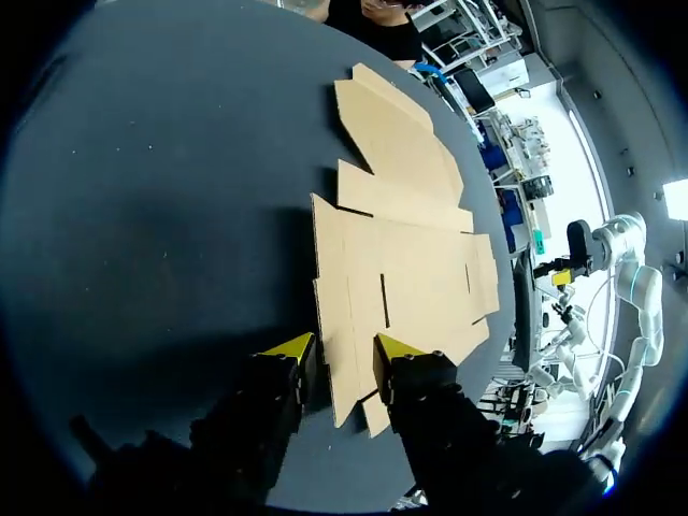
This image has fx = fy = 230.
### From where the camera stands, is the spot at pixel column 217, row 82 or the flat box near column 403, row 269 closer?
The spot at pixel column 217, row 82 is in front.

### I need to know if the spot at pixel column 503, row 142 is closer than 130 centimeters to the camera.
no

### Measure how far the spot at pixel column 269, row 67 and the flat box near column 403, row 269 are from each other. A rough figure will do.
Somewhere around 22 centimeters.

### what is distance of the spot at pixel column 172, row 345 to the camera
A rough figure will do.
It's 8 centimeters away.

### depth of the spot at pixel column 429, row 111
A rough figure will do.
Looks like 37 centimeters.

